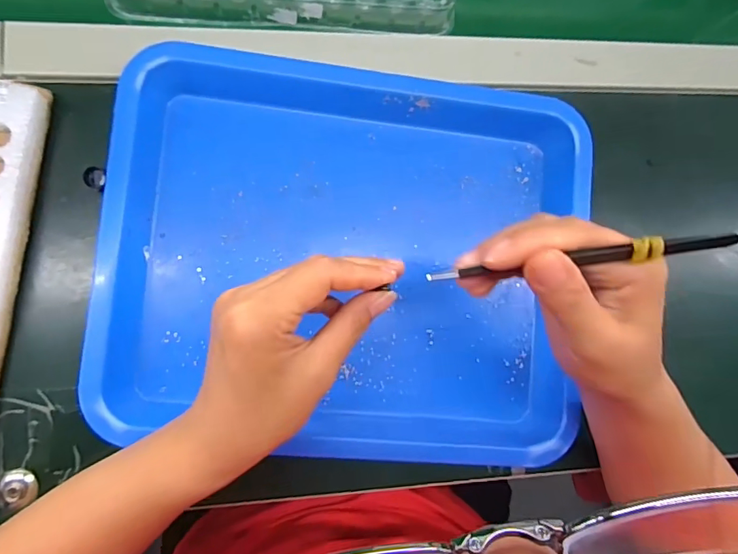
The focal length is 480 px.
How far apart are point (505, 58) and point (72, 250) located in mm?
357

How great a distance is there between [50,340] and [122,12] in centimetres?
24.5

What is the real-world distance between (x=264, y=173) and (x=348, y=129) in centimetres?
7.0

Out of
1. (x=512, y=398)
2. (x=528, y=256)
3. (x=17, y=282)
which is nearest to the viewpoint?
(x=528, y=256)

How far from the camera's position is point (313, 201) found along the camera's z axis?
0.348 m

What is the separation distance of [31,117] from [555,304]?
1.096 feet

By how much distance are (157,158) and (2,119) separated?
9.4cm

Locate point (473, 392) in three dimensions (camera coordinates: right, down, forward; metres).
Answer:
(0.078, 0.086, 0.358)

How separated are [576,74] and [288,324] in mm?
338

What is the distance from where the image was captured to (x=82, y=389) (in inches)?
11.28

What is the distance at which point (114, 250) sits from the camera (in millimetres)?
297

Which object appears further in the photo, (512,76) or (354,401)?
(512,76)

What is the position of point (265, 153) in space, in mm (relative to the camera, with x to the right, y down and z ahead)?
(-76, -90, 342)

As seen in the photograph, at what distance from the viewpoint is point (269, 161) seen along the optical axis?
1.124ft

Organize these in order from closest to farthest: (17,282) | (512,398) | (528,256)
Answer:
1. (528,256)
2. (17,282)
3. (512,398)

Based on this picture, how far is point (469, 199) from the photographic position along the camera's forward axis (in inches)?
14.41

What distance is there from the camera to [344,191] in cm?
35.2

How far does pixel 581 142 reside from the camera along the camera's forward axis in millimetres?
352

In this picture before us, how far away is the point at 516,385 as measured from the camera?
14.32 inches

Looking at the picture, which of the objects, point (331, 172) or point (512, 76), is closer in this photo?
point (331, 172)

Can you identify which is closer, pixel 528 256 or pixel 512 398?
pixel 528 256

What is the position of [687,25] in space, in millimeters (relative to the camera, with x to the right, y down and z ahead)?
(344, -271, 526)

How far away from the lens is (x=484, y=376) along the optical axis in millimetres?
361
